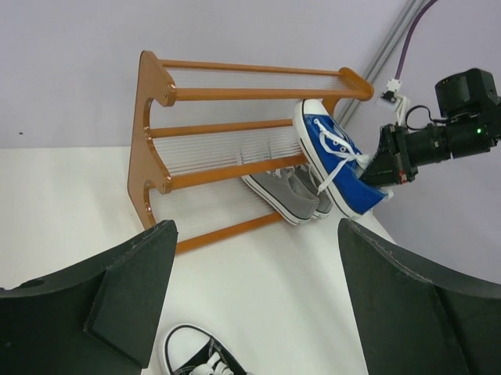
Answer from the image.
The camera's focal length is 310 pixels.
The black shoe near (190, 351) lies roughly 36 cm from the fingertips.
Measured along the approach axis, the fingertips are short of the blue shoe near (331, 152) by 31 cm.
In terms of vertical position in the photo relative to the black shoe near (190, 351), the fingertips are further up.
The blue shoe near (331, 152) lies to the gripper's right.
